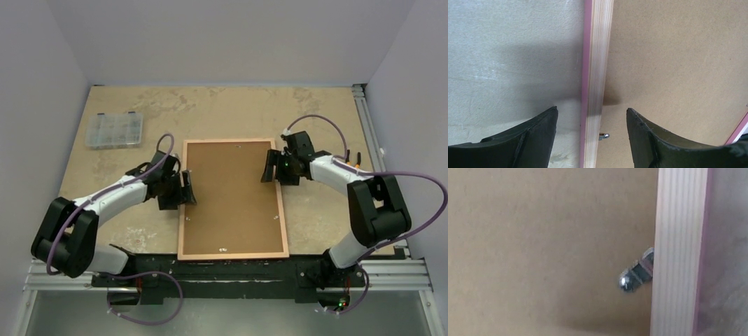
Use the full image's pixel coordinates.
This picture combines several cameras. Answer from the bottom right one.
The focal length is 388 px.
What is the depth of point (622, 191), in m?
0.148
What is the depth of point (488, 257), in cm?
17.9
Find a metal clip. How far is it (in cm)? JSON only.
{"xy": [635, 272], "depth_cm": 15.6}
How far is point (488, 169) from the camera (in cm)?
16.4
